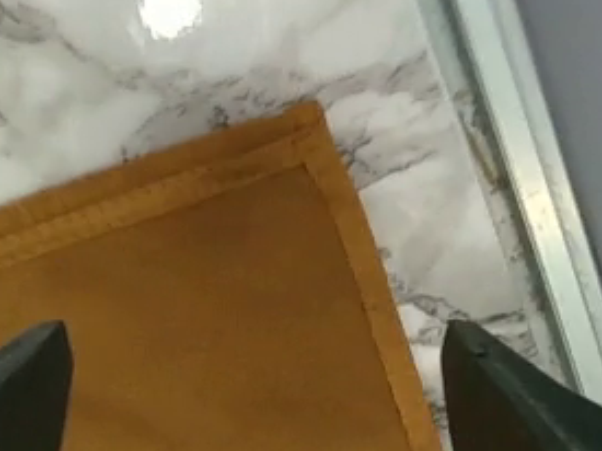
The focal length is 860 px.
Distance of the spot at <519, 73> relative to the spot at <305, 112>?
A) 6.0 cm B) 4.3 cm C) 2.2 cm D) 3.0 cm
A
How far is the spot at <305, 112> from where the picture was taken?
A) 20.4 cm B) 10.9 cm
A
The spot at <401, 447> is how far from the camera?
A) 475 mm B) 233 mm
B
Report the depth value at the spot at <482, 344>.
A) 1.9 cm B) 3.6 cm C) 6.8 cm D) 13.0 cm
D
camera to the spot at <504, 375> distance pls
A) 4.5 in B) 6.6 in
A
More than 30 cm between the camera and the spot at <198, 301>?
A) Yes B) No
B
